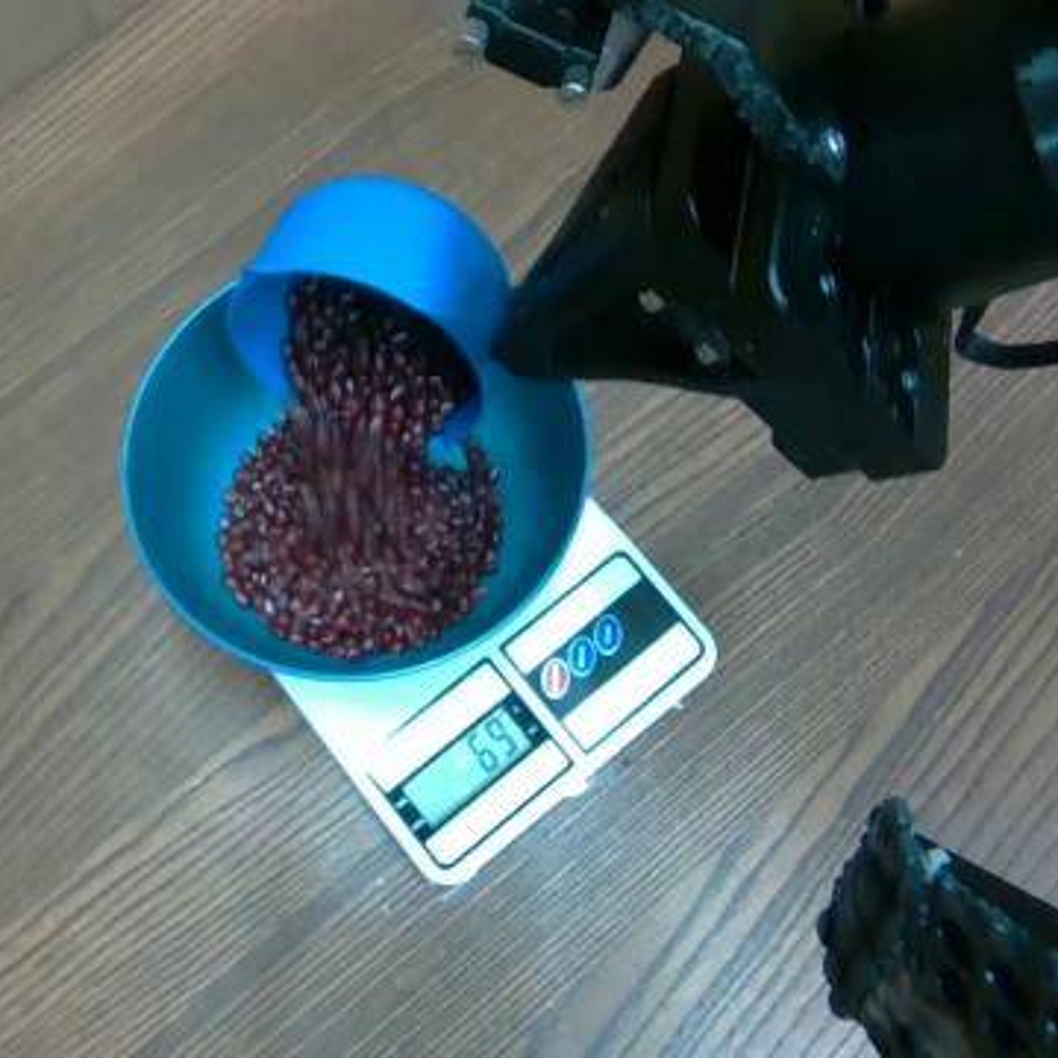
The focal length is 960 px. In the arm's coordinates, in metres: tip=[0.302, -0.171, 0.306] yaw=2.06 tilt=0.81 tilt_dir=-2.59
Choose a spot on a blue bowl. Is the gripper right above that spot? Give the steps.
Blue bowl: at (204, 412)
Spot straight below the gripper: (441, 879)
Offset right in the image ≈ -0.093 m
Offset up in the image ≈ 0.174 m
Image right, in the arm's axes = (cos(yaw), sin(yaw)) = (cos(2.06), sin(2.06)) = (-0.470, 0.883)
Image up, in the arm's axes = (-sin(yaw), cos(yaw)) = (-0.883, -0.470)
Move = offset right × image right + offset up × image up = -0.093 × (-0.470, 0.883) + 0.174 × (-0.883, -0.470) = (-0.110, -0.164) m
New position = tip + move = (0.302, -0.171) + (-0.110, -0.164) = (0.192, -0.335) m
Distance to move = √((-0.110)² + (-0.164)²) = 0.197 m
Lined up (within 0.02 m)? 0.197 ≥ 0.02, so no
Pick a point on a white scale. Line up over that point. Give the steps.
White scale: at (471, 739)
Spot straight below the gripper: (441, 879)
Offset right in the image ≈ 0.012 m
Offset up in the image ≈ 0.055 m
Image right, in the arm's axes = (cos(yaw), sin(yaw)) = (cos(2.06), sin(2.06)) = (-0.470, 0.883)
Image up, in the arm's axes = (-sin(yaw), cos(yaw)) = (-0.883, -0.470)
Move = offset right × image right + offset up × image up = 0.012 × (-0.470, 0.883) + 0.055 × (-0.883, -0.470) = (-0.054, -0.015) m
New position = tip + move = (0.302, -0.171) + (-0.054, -0.015) = (0.248, -0.186) m
Distance to move = √((-0.054)² + (-0.015)²) = 0.056 m
Lined up to begin with (within 0.02 m)? 0.056 ≥ 0.02, so no
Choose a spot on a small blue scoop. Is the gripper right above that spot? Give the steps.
Small blue scoop: at (374, 233)
Spot straight below the gripper: (441, 879)
Offset right in the image ≈ -0.015 m
Offset up in the image ≈ 0.168 m
Image right, in the arm's axes = (cos(yaw), sin(yaw)) = (cos(2.06), sin(2.06)) = (-0.470, 0.883)
Image up, in the arm's axes = (-sin(yaw), cos(yaw)) = (-0.883, -0.470)
Move = offset right × image right + offset up × image up = -0.015 × (-0.470, 0.883) + 0.168 × (-0.883, -0.470) = (-0.141, -0.092) m
New position = tip + move = (0.302, -0.171) + (-0.141, -0.092) = (0.161, -0.263) m
Distance to move = √((-0.141)² + (-0.092)²) = 0.168 m
Lined up (within 0.02 m)? 0.168 ≥ 0.02, so no
